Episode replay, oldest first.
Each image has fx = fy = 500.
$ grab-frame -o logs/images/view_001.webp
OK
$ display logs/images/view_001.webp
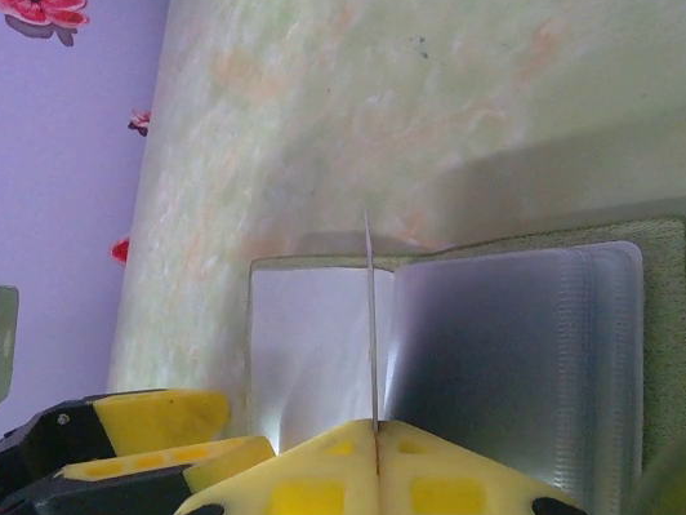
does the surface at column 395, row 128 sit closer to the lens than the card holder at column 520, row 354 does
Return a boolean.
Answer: False
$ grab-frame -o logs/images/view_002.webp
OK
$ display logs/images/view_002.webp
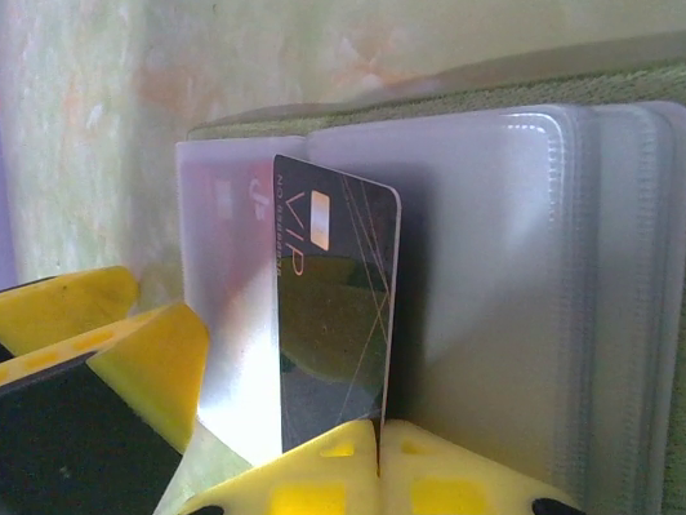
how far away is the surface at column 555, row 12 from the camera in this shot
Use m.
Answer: 0.075 m
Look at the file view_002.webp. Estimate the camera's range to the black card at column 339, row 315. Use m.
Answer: 0.107 m
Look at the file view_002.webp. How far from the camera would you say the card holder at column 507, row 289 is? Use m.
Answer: 0.080 m
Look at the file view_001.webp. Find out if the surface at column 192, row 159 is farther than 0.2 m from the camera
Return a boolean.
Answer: True
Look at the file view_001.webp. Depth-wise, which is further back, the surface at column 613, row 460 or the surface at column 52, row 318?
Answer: The surface at column 52, row 318
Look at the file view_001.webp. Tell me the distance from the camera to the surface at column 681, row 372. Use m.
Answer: 0.089 m
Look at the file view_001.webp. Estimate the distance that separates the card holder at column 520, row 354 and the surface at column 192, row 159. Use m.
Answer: 0.358 m
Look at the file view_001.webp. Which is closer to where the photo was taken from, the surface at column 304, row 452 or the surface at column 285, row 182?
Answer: The surface at column 304, row 452
